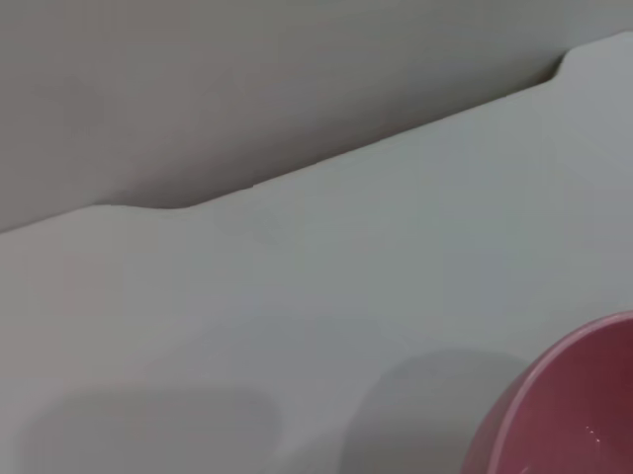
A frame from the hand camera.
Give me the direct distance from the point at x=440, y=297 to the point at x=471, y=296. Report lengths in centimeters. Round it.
~2 cm
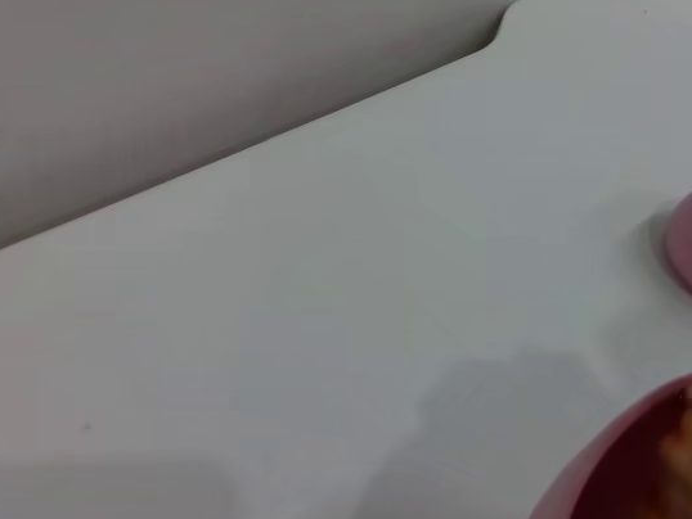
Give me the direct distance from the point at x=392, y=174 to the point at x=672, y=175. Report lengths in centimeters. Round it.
~15 cm
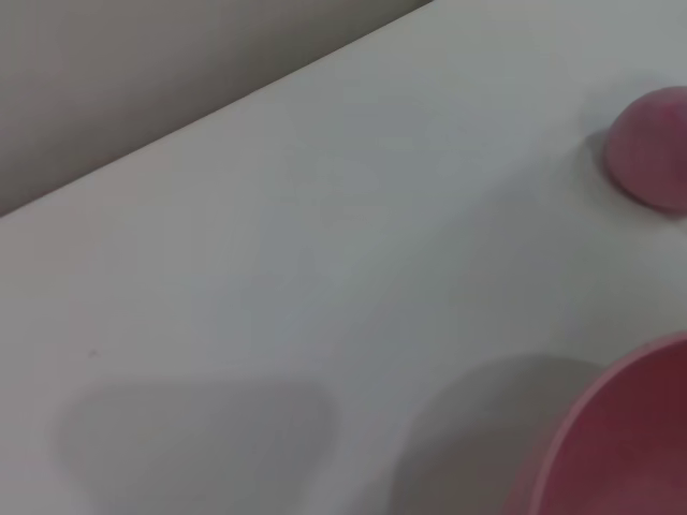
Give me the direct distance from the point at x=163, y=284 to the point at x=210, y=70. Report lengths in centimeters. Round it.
~14 cm
